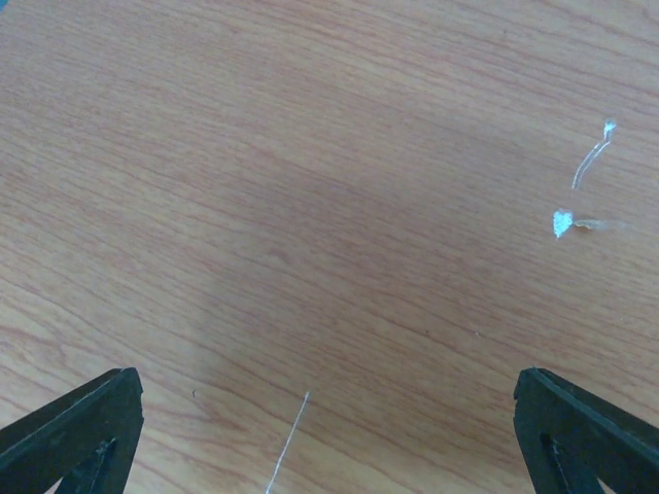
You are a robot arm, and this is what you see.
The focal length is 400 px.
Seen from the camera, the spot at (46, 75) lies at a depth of 15 cm.
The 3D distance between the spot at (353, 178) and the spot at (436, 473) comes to 9 cm.
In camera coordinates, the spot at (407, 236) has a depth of 12 cm.
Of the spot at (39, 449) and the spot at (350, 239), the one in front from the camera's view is the spot at (39, 449).
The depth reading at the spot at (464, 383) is 11 cm.
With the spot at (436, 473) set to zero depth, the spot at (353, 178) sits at 2 cm.
